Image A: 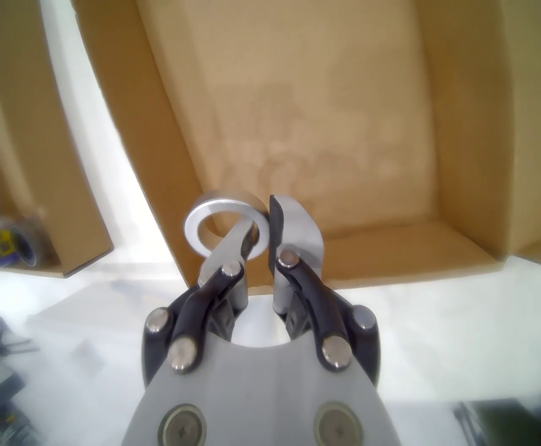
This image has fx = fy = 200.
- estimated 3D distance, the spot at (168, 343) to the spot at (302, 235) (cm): 7
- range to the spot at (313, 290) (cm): 8
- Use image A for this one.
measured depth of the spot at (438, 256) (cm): 13
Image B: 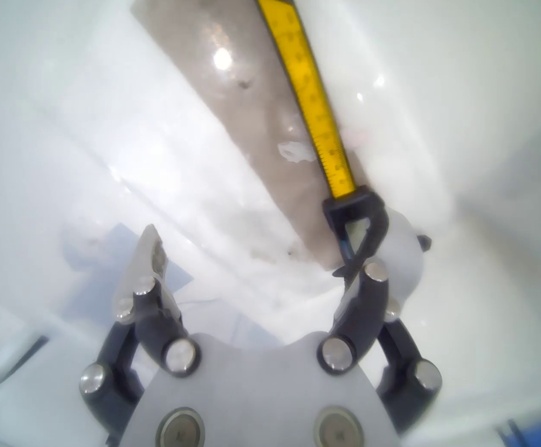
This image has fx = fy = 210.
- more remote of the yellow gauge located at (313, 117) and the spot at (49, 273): spot at (49, 273)
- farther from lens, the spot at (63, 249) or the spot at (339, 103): spot at (63, 249)
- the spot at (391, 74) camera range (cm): 10
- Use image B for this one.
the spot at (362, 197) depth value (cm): 12
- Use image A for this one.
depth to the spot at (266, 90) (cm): 16
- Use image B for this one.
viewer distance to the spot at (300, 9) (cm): 9
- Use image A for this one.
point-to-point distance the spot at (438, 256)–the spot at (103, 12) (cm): 28
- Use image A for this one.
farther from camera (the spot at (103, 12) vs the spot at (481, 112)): spot at (103, 12)
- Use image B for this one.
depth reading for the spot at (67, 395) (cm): 27
